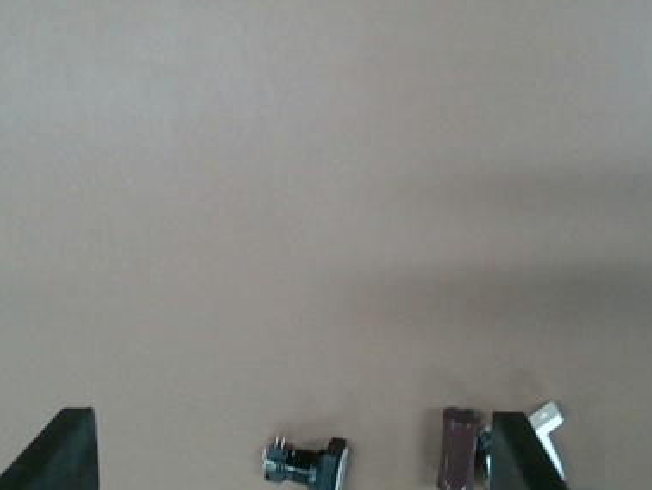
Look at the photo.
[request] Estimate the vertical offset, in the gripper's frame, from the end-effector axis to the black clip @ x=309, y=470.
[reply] 182 millimetres down
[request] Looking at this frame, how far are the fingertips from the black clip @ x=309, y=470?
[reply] 385 millimetres
